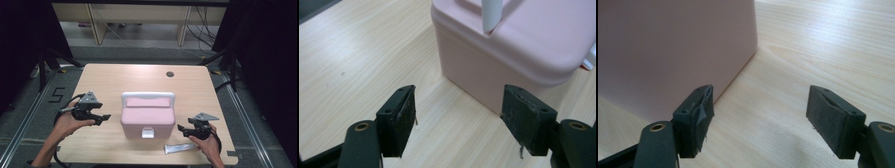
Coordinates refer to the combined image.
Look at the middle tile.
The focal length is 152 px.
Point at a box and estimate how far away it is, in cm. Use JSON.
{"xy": [509, 52], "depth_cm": 14.6}
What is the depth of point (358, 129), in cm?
6.5
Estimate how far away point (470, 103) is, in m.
0.254
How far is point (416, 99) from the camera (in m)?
0.261
